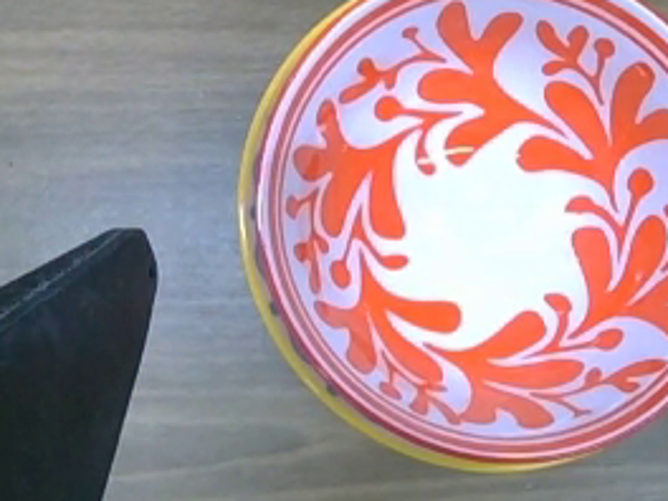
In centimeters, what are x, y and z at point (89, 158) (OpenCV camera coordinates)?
(-7.1, -2.8, 30.4)

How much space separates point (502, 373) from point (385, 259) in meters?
0.042

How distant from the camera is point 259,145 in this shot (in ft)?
0.753

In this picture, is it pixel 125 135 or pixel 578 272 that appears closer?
pixel 578 272

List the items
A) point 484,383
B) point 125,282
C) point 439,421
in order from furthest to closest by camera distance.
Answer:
point 484,383 > point 439,421 > point 125,282

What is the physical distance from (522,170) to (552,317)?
40mm

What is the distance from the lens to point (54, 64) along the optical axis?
307 mm

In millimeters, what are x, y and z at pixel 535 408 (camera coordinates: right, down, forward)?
(47, 37, 233)

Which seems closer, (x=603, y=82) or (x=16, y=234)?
(x=603, y=82)

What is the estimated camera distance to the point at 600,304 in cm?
25.5

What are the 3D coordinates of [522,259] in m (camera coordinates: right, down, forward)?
(0.051, 0.002, 0.264)

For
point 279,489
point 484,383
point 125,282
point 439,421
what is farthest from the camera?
point 279,489

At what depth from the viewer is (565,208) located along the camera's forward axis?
10.38 inches

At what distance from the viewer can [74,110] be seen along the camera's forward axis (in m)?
0.305

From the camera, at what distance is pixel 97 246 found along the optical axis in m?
0.143

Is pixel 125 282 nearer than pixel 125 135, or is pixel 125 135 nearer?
pixel 125 282

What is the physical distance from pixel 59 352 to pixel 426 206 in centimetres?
15.1

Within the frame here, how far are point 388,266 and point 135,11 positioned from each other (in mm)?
119

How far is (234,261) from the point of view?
0.301 metres

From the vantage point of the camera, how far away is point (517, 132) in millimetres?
263

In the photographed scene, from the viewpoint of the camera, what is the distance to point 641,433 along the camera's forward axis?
296 mm
